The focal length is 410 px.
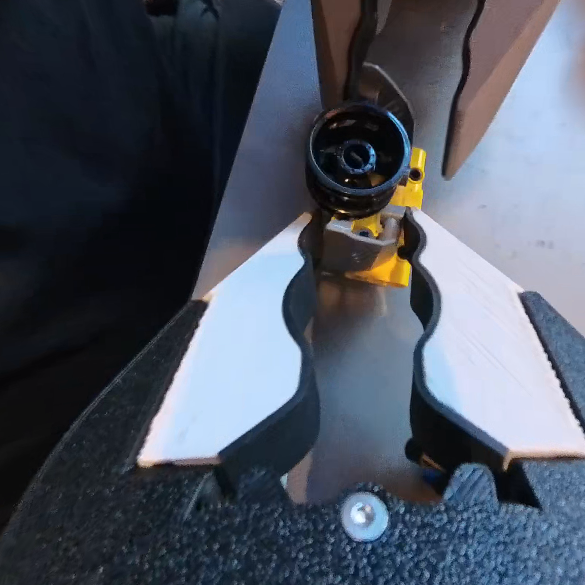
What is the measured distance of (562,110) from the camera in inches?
6.48

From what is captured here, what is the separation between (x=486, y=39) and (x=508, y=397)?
4.07 inches

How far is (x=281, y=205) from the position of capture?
0.17 meters

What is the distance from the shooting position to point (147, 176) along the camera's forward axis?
0.19 meters

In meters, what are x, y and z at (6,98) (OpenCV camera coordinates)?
(-0.088, -0.063, 0.144)

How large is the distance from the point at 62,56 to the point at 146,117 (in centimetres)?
3.8

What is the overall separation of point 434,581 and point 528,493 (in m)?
0.02

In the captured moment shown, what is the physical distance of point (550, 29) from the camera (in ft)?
0.57

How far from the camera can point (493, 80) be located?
111 mm

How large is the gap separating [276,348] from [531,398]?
4.8 cm

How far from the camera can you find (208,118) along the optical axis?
0.930 feet

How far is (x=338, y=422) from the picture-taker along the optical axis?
0.15 metres

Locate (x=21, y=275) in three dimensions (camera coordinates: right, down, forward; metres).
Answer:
(-0.084, -0.007, 0.151)

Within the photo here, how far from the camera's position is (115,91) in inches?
6.91

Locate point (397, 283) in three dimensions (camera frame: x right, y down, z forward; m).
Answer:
(0.038, -0.004, 0.139)

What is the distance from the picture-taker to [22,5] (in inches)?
5.73
